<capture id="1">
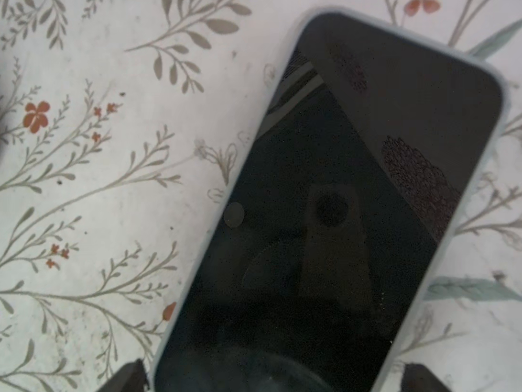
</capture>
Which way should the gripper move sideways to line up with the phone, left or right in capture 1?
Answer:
right
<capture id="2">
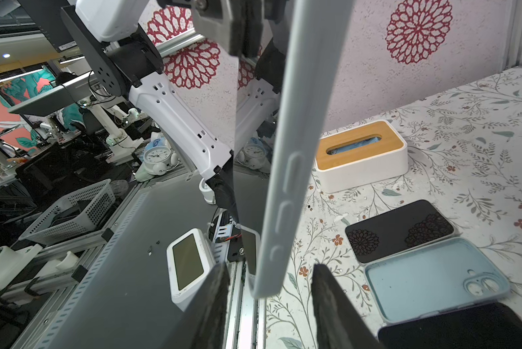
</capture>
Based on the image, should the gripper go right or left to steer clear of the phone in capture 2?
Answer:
left
